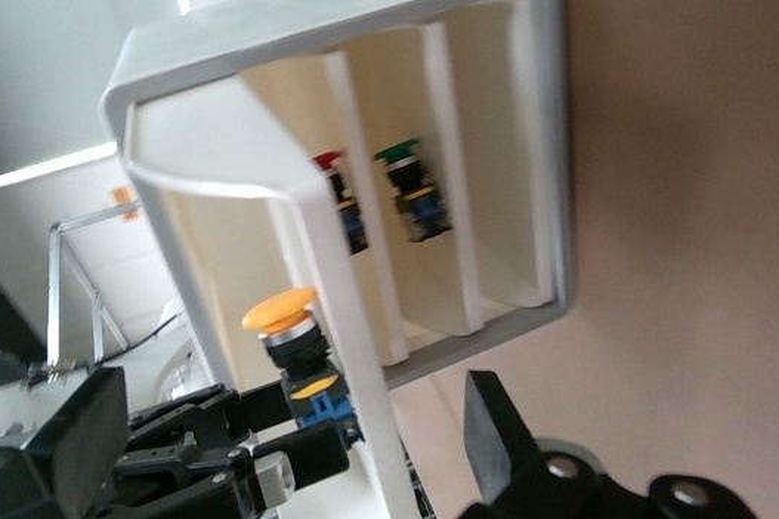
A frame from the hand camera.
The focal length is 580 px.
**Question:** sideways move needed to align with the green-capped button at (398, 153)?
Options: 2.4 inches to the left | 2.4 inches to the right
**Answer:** 2.4 inches to the right

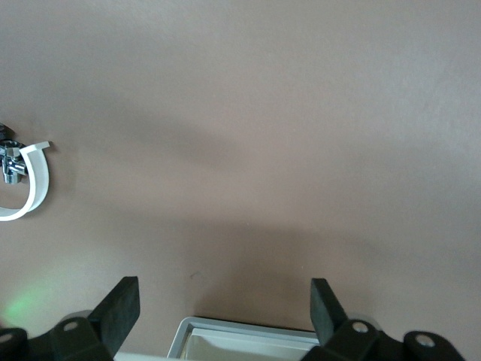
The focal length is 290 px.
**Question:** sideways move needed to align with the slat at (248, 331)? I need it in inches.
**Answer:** 0.7 inches to the right

